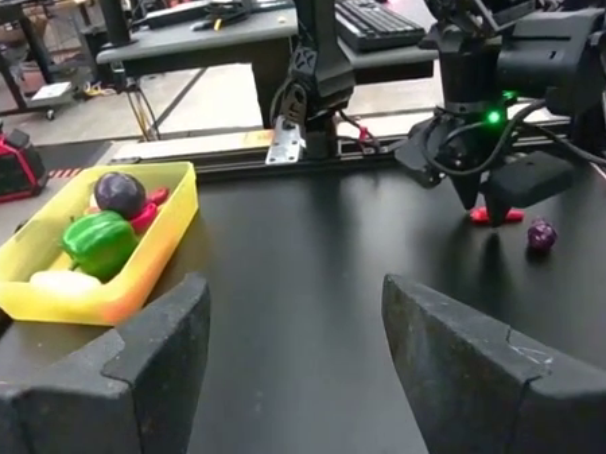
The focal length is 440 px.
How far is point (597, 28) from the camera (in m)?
0.32
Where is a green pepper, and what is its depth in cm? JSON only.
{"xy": [100, 239], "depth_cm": 49.9}
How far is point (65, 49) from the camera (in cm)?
464.2
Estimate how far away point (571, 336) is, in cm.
36.4
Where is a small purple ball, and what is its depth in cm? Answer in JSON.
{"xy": [540, 233], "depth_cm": 43.7}
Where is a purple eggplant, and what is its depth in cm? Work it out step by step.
Position in the image: (117, 190)
Edges: (95, 184), (145, 204)
Apparent span = √((145 - 95)² + (204 - 184)²) = 54 px
Actual span ≈ 6.9 cm
Distance from the camera = focal length · actual span / apparent span = 440 · 6.9 / 54 = 56.2 cm
